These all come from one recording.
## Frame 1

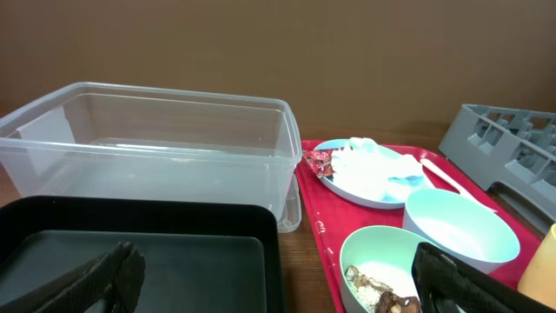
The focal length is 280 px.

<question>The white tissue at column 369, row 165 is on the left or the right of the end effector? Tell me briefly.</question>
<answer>Should be right.</answer>
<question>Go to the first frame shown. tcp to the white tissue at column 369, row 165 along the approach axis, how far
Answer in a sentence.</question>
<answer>It's 34.8 cm.</answer>
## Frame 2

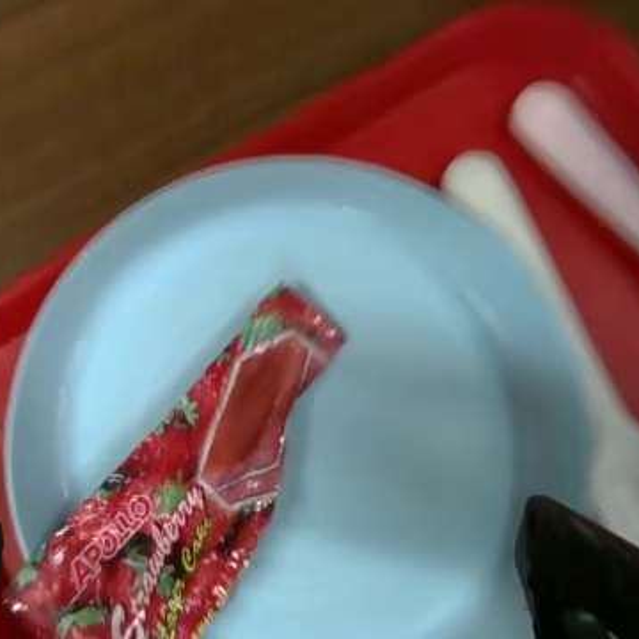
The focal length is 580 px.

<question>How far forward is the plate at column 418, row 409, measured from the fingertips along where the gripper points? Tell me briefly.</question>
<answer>Around 9.6 cm forward.</answer>
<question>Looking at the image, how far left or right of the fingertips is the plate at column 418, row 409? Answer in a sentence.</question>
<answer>It comes to 5.7 cm to the right.</answer>
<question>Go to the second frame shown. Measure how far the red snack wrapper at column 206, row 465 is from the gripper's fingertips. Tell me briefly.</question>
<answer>9.1 cm in a straight line.</answer>
